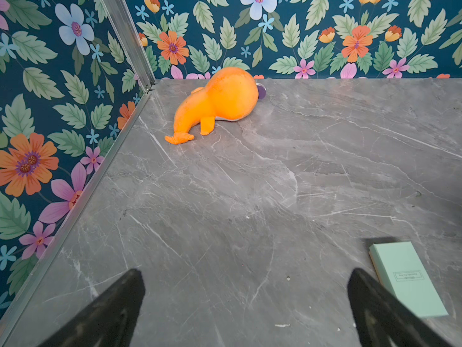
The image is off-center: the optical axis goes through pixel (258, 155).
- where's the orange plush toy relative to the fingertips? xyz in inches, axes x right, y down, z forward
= (-1.9, -6.5, 13.6)
